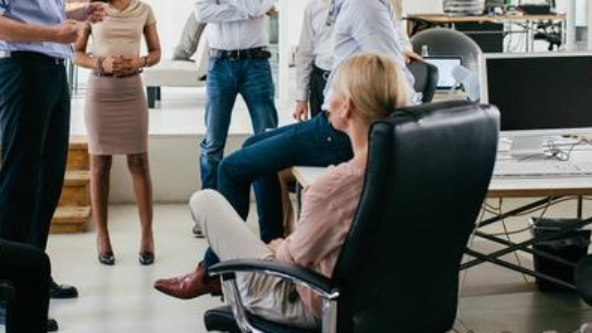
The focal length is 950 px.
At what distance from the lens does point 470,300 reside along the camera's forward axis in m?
4.18

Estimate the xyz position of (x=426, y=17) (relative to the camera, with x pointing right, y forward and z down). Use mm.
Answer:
(1156, 8463, -1326)

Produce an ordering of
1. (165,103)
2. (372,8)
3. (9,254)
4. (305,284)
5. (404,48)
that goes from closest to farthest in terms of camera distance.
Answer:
(305,284) → (9,254) → (372,8) → (404,48) → (165,103)

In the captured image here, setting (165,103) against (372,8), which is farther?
(165,103)

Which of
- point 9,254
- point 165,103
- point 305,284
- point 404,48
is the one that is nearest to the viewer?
point 305,284

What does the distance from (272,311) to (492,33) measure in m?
6.39

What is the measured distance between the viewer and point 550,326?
387 centimetres

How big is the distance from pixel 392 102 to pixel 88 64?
94.7 inches

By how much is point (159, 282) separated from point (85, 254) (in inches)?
54.0

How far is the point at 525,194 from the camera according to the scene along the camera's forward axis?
297cm

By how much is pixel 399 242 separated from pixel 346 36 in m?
1.49

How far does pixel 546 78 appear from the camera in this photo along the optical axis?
11.8 feet

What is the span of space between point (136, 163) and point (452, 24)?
450cm

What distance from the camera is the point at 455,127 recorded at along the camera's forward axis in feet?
6.92

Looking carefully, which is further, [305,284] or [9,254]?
[9,254]

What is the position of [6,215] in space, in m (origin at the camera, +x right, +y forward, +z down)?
(-1.09, 3.50, 0.19)

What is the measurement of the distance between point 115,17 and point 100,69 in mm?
263

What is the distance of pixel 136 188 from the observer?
4.63 metres

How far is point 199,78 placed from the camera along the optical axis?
9144 mm

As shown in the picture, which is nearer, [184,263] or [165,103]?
[184,263]

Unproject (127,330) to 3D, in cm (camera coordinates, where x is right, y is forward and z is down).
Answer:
(-65, 366, 64)

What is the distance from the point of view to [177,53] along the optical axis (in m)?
9.84

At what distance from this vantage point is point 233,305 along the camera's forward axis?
2.34m
